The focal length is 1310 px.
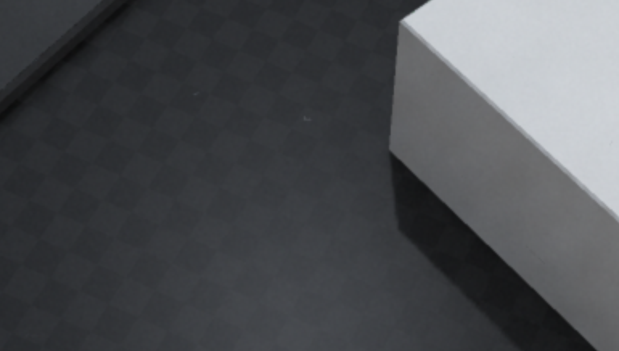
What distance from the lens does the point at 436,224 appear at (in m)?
0.410

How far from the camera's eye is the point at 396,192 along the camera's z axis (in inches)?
16.40

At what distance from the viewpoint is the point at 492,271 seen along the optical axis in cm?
40.2

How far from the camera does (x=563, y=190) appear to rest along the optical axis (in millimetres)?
347

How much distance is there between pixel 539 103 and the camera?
351 millimetres

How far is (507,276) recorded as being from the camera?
1.315 ft
